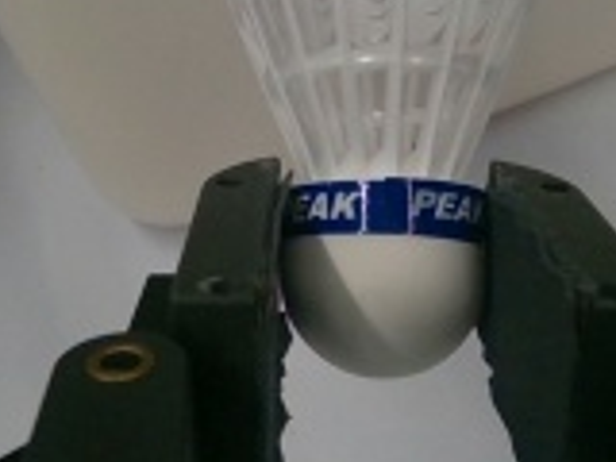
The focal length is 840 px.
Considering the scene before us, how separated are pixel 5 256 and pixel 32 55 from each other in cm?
10.8

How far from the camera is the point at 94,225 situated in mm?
288

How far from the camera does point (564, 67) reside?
10.96 inches

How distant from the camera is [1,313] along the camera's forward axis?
10.82 inches

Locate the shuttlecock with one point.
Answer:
(383, 90)

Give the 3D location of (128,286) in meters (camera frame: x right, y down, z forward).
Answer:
(-0.058, 0.018, 0.275)

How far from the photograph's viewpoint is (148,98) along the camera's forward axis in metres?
0.212

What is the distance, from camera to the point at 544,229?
0.078 meters

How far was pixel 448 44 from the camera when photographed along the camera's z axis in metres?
0.080

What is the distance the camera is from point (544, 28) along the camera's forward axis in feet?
0.831

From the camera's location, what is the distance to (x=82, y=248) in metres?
0.284

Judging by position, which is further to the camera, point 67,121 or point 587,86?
point 587,86

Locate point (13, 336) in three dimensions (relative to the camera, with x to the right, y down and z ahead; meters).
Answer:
(-0.094, 0.034, 0.270)

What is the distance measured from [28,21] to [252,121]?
72 mm

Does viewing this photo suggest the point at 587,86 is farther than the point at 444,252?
Yes

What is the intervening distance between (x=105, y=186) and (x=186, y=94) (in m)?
0.052

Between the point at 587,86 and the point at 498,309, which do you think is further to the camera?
the point at 587,86
